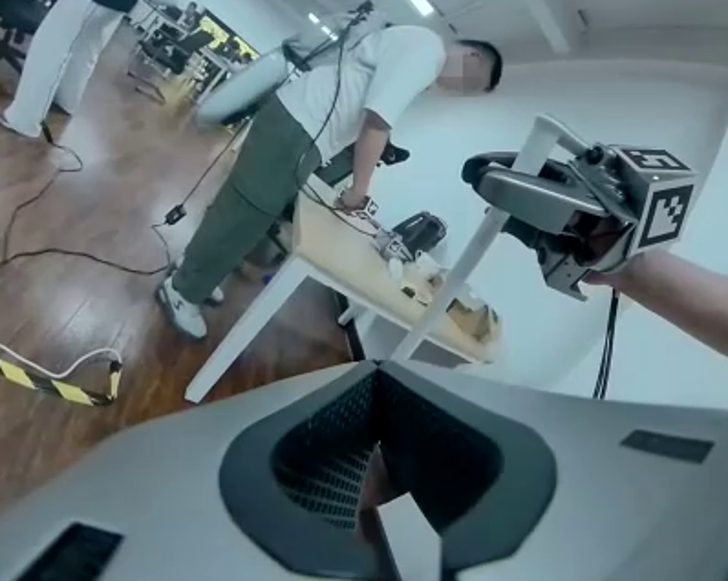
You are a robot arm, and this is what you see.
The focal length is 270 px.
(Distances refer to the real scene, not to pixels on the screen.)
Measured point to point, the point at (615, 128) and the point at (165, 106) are 4.26 m apart.
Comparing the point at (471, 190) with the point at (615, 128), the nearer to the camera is the point at (615, 128).
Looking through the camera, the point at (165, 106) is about 2.41 m away.
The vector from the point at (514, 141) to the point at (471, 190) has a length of 0.50 m.
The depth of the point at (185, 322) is 1.06 m.
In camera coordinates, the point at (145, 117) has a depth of 1.91 m.
